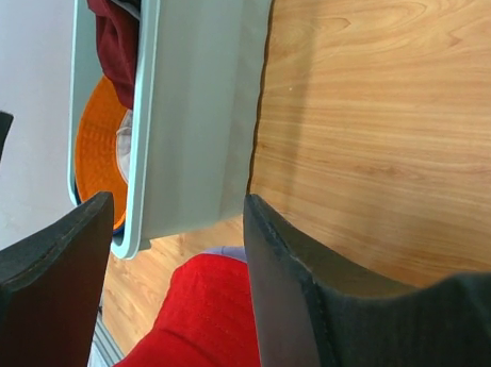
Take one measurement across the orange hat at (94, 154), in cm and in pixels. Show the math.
Actual size ≈ 4.9 cm
Endpoints: (75, 154), (116, 154)
Size in the image = 116 - 75 = 41 px
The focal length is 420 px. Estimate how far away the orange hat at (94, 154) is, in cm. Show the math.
Depth = focal length · actual size / size in the image = 420 · 4.9 / 41 = 50.2 cm
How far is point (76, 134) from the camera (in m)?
0.506
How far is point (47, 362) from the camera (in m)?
0.084
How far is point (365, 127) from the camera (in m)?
0.320
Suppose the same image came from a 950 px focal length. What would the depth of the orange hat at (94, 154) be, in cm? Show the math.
Depth = focal length · actual size / size in the image = 950 · 4.9 / 41 = 113.5 cm
